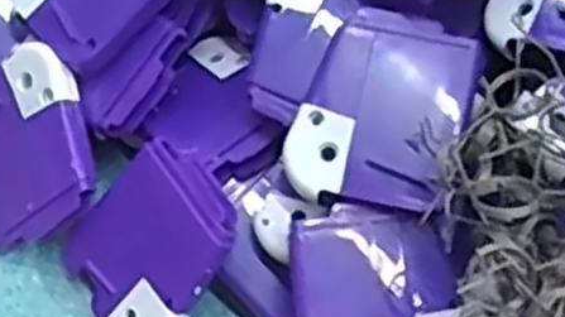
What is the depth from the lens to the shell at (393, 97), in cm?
30.8
